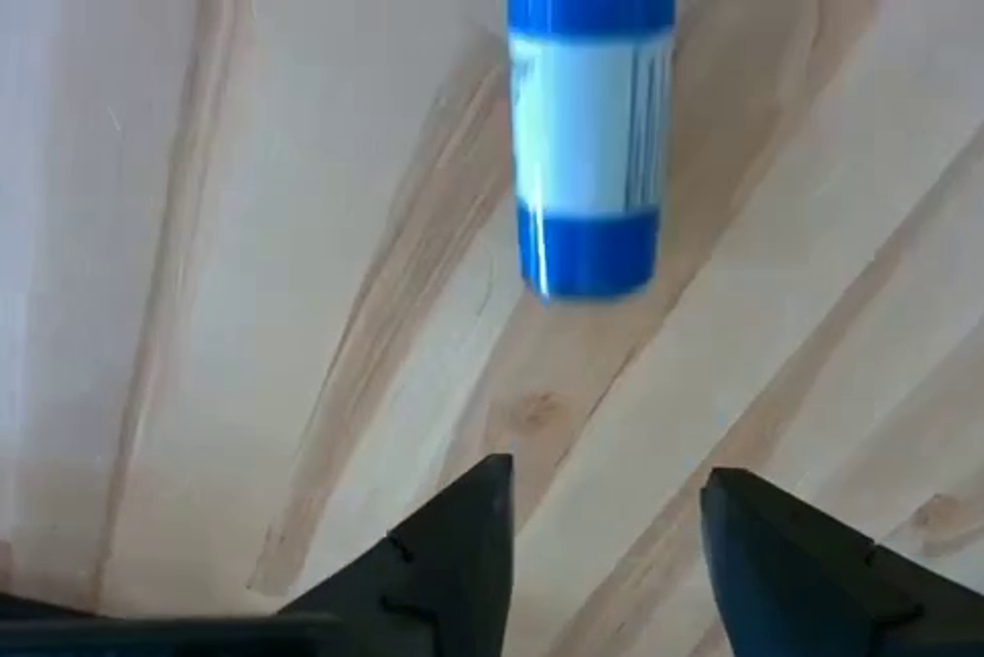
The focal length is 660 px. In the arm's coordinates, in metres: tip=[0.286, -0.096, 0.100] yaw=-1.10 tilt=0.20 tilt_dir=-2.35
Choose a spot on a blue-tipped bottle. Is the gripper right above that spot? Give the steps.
Blue-tipped bottle: at (586, 43)
Going straight down, the gripper lands at: (568, 266)
Offset right in the image ≈ -0.001 m
Offset up in the image ≈ 0.062 m
Image right, in the arm's axes = (cos(yaw), sin(yaw)) = (cos(-1.10), sin(-1.10)) = (0.454, -0.891)
Image up, in the arm's axes = (-sin(yaw), cos(yaw)) = (0.891, 0.454)
Move = offset right × image right + offset up × image up = -0.001 × (0.454, -0.891) + 0.062 × (0.891, 0.454) = (0.055, 0.029) m
New position = tip + move = (0.286, -0.096) + (0.055, 0.029) = (0.341, -0.067) m
Length of the move = √(0.055² + 0.029²) = 0.062 m
Lined up (within 0.02 m)? 0.062 ≥ 0.02, so no
